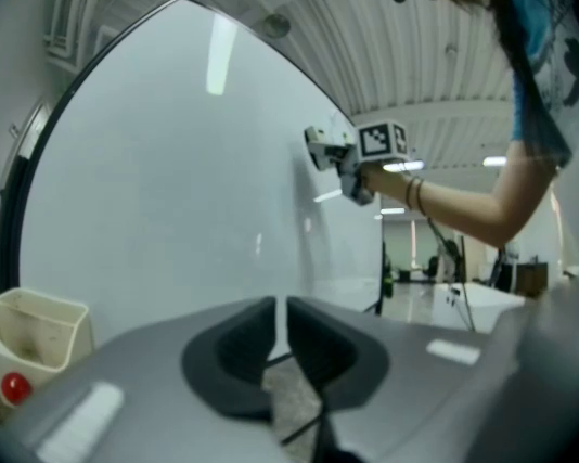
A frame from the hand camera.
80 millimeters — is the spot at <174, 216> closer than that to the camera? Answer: No
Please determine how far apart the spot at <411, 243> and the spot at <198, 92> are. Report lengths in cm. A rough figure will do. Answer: 546 centimeters
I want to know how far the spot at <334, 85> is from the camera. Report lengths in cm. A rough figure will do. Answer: 141 centimeters
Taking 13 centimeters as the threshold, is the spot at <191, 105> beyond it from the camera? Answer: Yes
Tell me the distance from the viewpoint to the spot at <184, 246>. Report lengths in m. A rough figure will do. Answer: 0.21 meters
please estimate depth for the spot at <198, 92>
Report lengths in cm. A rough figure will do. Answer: 21 centimeters
